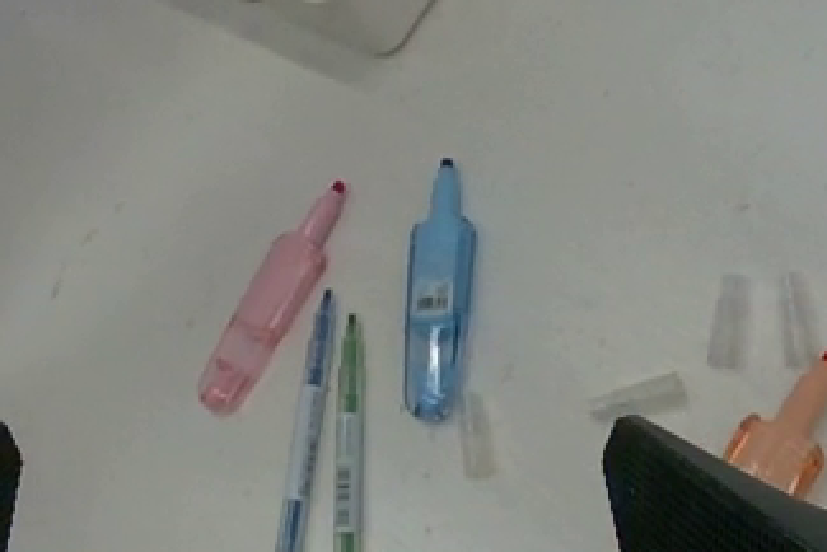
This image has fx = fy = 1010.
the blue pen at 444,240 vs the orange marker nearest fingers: orange marker
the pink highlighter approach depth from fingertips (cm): 21.0
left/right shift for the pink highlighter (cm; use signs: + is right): -1.2
